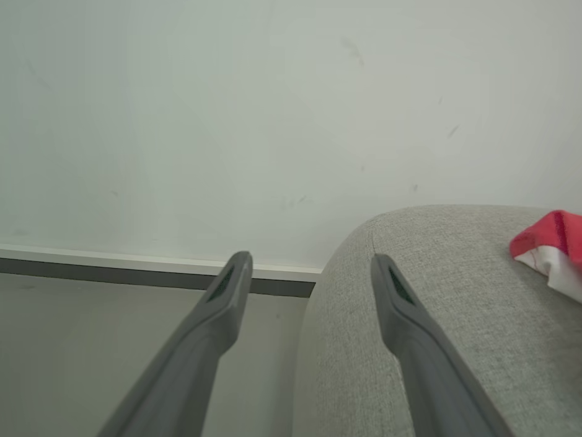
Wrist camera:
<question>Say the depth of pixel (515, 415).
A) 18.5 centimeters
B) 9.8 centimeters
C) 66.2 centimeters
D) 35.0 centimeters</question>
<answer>B)</answer>
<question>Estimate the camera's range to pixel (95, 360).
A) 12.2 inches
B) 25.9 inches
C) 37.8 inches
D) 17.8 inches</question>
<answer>D)</answer>
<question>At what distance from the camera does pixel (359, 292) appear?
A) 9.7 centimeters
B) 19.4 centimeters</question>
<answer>B)</answer>
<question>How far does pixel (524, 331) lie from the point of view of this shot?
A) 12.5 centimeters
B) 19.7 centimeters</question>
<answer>A)</answer>
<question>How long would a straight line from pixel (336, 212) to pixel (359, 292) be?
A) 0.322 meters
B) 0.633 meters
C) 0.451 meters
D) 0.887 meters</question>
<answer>A)</answer>
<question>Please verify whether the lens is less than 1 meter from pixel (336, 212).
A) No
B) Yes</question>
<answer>B)</answer>
